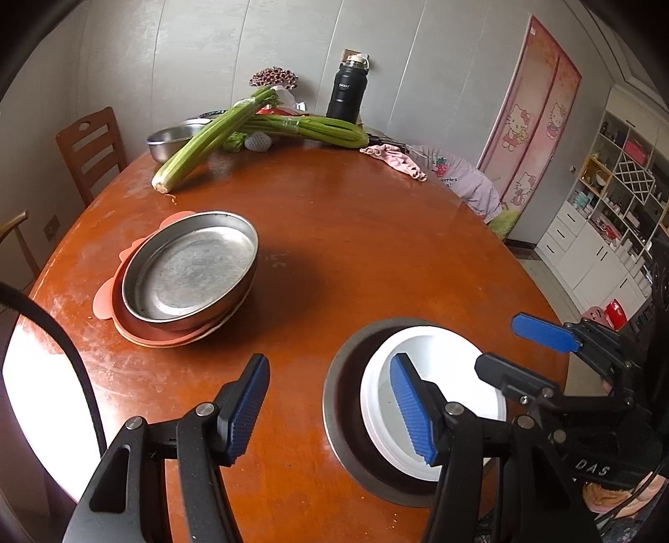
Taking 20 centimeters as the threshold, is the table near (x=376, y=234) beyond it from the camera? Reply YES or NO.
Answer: YES.
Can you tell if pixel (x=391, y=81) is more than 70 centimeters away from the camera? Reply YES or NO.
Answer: YES.
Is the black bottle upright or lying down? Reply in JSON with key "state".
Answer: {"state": "upright"}
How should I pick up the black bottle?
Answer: Grip its body, keeping it upright
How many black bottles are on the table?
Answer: Just one
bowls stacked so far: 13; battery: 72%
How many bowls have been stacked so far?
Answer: 13 bowls
